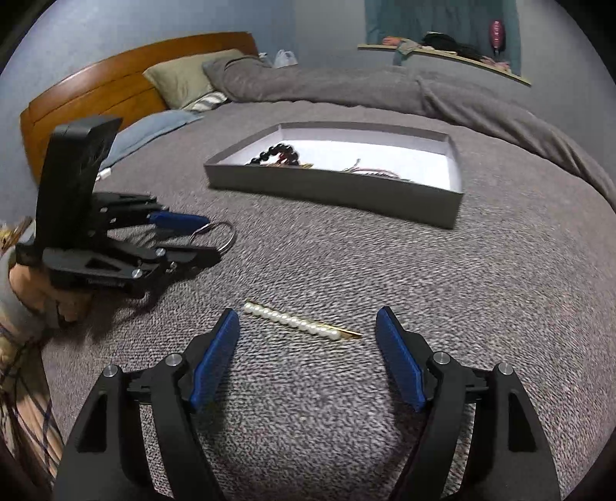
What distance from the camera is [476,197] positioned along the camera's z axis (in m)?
0.212

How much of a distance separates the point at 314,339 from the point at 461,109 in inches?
26.98

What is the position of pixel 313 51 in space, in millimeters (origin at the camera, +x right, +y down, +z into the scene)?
(85, -2050, 1759)

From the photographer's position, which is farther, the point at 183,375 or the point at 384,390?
the point at 384,390

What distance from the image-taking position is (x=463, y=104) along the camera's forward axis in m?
0.441

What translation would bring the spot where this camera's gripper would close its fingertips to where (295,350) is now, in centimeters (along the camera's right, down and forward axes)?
(-0.6, 1.3, -1.4)

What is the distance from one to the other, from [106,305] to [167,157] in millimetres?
441

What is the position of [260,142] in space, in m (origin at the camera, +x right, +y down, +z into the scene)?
(-0.075, -0.183, 0.359)

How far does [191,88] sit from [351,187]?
1.260 metres

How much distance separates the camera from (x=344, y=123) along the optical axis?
1.107 ft

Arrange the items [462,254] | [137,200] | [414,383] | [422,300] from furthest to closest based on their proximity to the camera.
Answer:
[137,200], [462,254], [422,300], [414,383]

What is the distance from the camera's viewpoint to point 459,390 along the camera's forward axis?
0.052 meters

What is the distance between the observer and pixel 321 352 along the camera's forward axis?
11.3 centimetres

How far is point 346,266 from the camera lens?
0.517ft

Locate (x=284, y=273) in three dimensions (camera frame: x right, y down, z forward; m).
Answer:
(-0.014, 0.013, 0.159)

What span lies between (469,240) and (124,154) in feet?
3.185

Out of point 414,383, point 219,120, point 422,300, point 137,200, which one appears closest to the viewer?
point 414,383

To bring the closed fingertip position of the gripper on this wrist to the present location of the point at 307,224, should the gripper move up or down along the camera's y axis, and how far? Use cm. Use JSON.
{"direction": "up", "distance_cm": 6.0}

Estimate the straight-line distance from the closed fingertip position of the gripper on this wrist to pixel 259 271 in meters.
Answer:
0.053

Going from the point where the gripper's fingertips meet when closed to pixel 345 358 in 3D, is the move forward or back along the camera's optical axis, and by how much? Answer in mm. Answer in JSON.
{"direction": "back", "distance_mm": 20}

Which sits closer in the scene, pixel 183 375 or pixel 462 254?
pixel 183 375

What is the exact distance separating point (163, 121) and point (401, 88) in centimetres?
87.8

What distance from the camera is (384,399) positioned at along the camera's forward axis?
9.0 cm

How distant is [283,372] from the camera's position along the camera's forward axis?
0.106 meters

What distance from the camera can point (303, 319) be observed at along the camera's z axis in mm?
127

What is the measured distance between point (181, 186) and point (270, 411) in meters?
0.322

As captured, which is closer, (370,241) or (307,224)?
(370,241)
